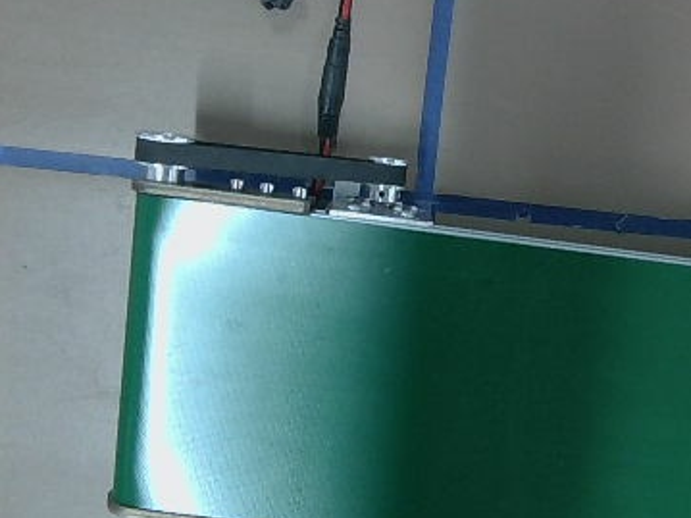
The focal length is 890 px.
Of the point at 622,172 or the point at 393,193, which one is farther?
the point at 622,172

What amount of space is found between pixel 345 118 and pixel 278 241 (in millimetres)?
93

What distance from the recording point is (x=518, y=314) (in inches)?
15.76

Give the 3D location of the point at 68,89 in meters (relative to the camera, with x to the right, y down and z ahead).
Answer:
(-0.142, -0.087, 0.469)

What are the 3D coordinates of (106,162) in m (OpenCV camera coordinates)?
(-0.124, -0.050, 0.474)

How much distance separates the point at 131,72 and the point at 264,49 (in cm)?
6.9

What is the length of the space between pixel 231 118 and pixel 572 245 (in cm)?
18.6

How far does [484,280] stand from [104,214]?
0.683ft

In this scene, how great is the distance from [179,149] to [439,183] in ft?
0.453

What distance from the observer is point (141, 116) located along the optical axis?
46.9 centimetres

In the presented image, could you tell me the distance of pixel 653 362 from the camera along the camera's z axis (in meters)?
0.400

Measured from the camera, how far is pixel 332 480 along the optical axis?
41.8 centimetres

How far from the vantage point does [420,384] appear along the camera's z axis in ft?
1.341

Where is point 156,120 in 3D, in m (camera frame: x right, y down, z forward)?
(-0.097, -0.072, 0.469)

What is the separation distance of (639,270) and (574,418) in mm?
75

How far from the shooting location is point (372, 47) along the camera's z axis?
0.454 metres

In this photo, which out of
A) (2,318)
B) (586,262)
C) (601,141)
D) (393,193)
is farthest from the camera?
(2,318)

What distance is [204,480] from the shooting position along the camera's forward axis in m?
0.422

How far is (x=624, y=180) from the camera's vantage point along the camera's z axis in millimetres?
457

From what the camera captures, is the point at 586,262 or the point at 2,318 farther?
the point at 2,318

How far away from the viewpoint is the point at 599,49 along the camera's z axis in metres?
0.447

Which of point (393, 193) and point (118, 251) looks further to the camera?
point (118, 251)

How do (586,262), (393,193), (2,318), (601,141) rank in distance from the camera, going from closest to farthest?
(586,262)
(393,193)
(601,141)
(2,318)
